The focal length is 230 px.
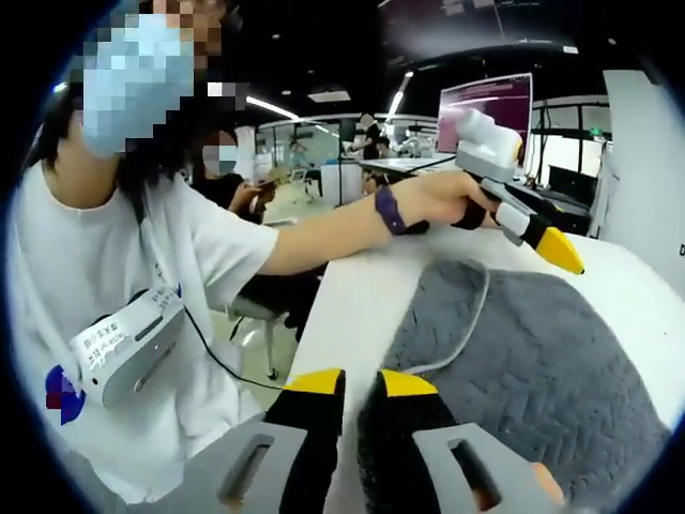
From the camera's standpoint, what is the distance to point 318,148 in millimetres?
5235

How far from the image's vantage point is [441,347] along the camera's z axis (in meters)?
0.163

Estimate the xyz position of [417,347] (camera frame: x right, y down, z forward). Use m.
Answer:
(0.049, 0.063, 0.167)

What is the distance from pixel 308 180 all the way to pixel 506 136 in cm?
468.6

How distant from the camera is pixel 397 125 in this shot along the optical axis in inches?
199.80

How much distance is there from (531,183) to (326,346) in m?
2.459

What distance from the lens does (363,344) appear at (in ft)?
0.595

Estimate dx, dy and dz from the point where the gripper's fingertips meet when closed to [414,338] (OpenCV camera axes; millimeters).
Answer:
(37, 3, 47)

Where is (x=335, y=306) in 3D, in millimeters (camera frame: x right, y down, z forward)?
(-20, 40, 228)

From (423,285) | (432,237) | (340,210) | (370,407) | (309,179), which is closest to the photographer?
(370,407)

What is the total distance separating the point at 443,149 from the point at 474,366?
24.28 inches

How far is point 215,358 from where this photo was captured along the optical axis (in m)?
0.276

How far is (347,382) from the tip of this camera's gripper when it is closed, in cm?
3.8

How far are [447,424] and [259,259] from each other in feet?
1.015

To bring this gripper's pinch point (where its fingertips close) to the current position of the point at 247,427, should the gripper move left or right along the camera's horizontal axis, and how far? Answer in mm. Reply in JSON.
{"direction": "left", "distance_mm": 50}

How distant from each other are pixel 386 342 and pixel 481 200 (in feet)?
0.563

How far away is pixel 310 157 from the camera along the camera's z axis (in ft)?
17.517

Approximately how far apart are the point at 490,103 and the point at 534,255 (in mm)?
361

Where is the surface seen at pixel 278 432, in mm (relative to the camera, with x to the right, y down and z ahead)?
(-27, 58, 61)

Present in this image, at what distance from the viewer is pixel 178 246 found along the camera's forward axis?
232 millimetres

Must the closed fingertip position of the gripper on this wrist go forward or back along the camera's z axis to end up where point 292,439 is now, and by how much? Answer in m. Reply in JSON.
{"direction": "back", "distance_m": 0.069}

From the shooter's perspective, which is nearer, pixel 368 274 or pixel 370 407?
pixel 370 407

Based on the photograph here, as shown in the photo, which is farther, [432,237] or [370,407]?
[432,237]

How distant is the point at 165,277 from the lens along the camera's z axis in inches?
7.96

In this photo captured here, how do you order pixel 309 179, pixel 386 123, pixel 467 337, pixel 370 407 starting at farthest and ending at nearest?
pixel 386 123, pixel 309 179, pixel 467 337, pixel 370 407

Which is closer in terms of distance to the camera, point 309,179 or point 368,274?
point 368,274

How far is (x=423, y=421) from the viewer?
6.5 cm
